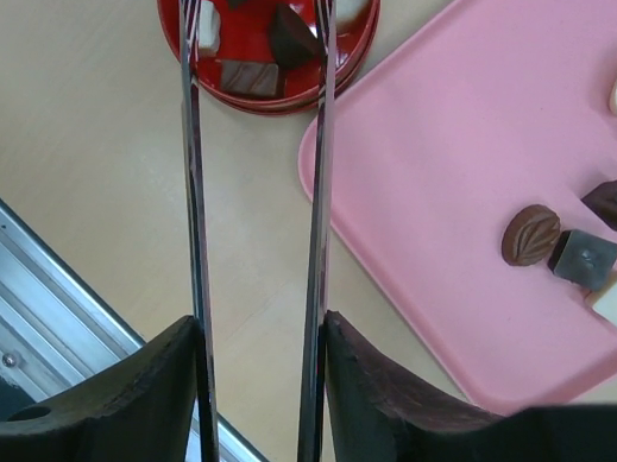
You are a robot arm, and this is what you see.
### you're the gripper. is the pink tray at pixel 483,120 less than 8 cm from your fingertips? True or false?
false

### how far left-right is the dark square at pixel 583,259 relative to the hand
16.5 cm to the right, roughly.

### Tell me whether the white block at pixel 208,19 sits left of the fingers. True or false?
true

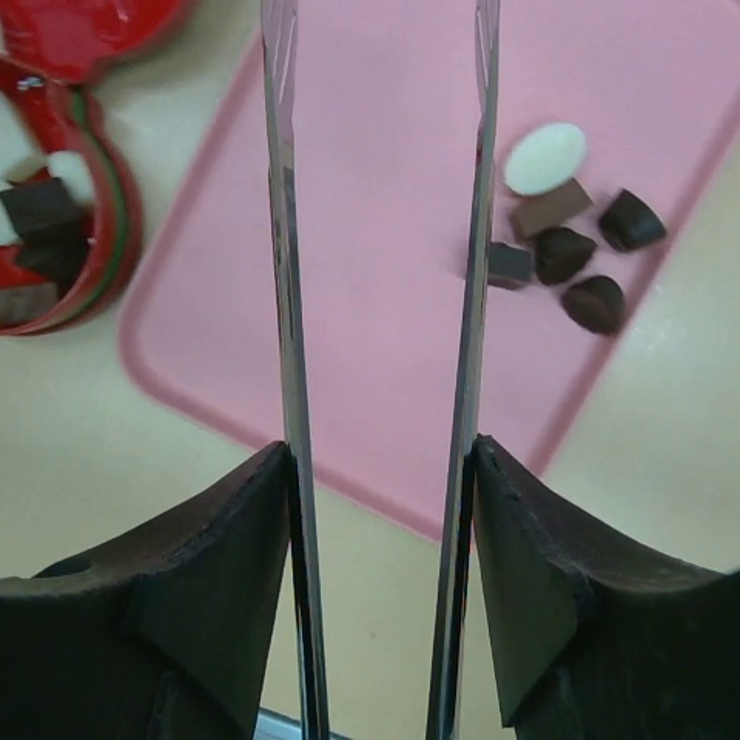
### you're the gripper. is the pink tray at pixel 663,77 less than 17 cm from your fingertips? True or false?
false

### how far left-right is the dark chocolate at pixel 563,250 relative to the hand
7.9 cm to the right, roughly.

